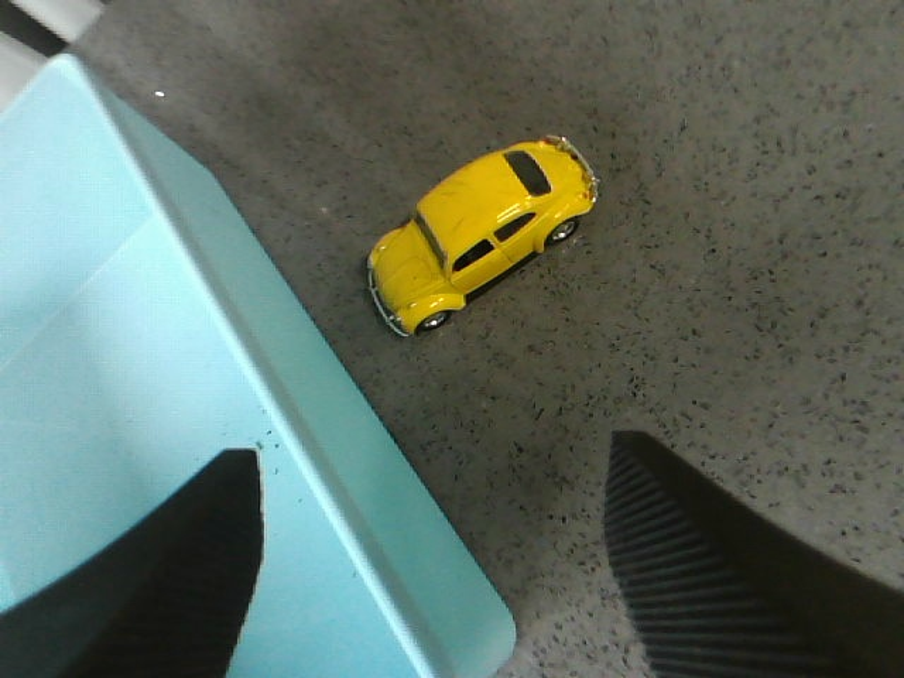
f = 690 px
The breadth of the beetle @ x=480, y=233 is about 4.7 centimeters.
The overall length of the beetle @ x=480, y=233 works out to 11.2 centimeters.
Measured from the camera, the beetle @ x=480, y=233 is 28.0 centimeters away.
